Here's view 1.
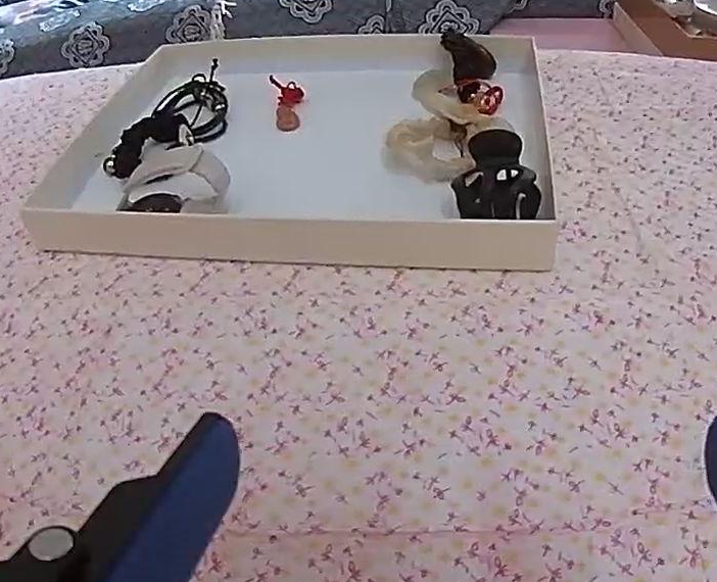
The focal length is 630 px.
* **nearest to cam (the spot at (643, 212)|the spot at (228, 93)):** The spot at (643, 212)
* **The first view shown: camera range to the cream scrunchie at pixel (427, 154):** 38.6 cm
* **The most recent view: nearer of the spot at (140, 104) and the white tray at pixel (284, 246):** The white tray at pixel (284, 246)
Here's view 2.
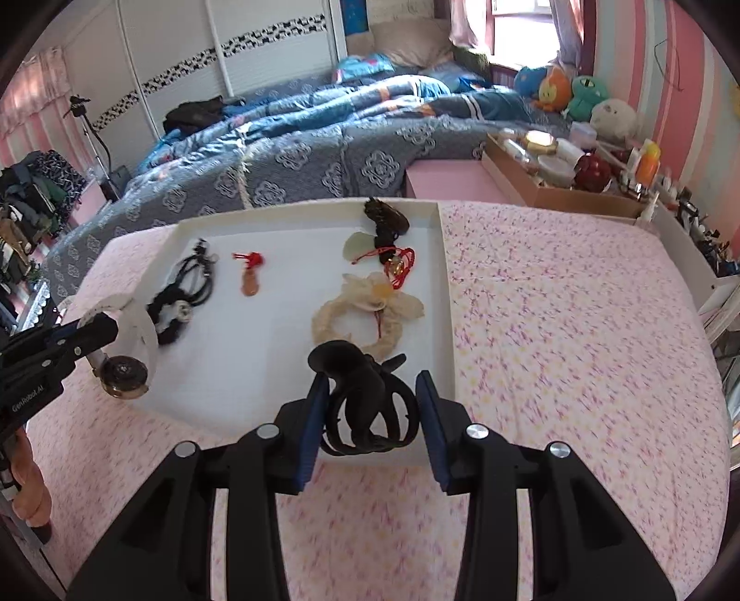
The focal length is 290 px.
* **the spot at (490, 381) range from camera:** 19.3 cm
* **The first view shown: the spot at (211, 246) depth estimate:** 35.0 cm
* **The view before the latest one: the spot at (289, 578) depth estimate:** 22.6 cm
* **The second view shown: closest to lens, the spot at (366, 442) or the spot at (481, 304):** The spot at (366, 442)
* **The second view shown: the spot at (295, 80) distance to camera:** 166.3 cm
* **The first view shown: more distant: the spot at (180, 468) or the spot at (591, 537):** The spot at (591, 537)
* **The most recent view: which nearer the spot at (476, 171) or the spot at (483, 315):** The spot at (483, 315)
